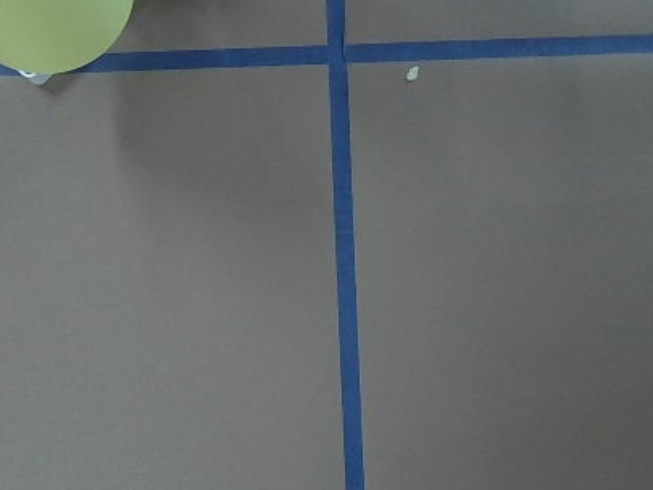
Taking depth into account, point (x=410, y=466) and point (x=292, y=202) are 0.15 metres apart.
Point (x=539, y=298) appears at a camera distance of 0.40 metres.
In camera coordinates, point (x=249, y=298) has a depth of 0.39 metres.
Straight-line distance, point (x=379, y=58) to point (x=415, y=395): 0.18 metres.
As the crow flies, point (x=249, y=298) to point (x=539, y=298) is 0.15 metres.
